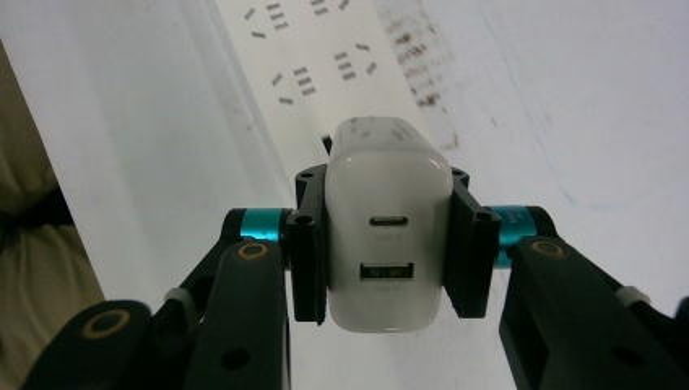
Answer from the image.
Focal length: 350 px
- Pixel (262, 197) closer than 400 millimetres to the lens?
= Yes
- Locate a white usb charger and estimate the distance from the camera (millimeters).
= (387, 236), 92 millimetres
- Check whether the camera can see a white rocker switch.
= No
